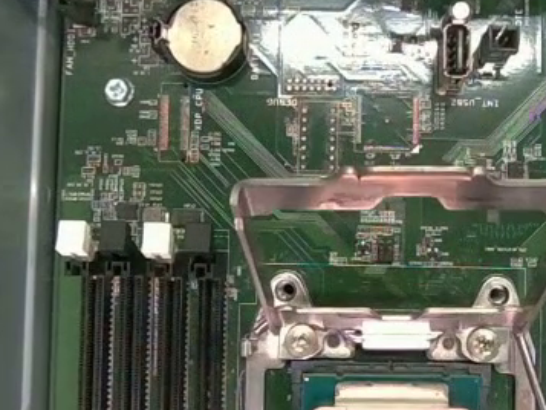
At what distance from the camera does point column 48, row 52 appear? ~17.1 cm.
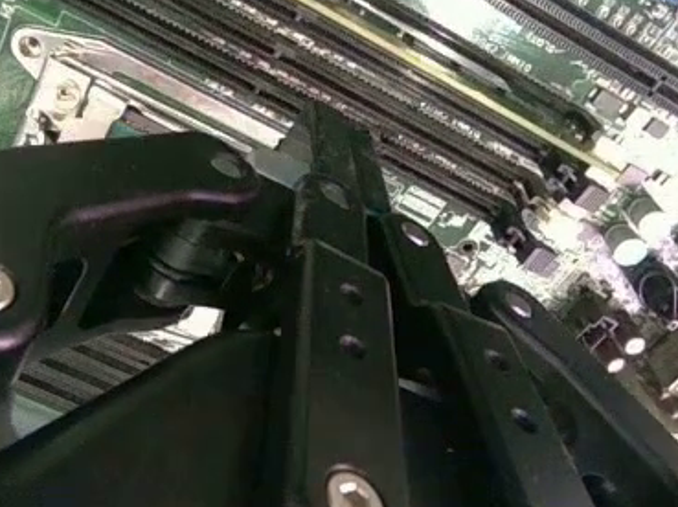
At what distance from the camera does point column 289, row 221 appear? ~11.4 cm.
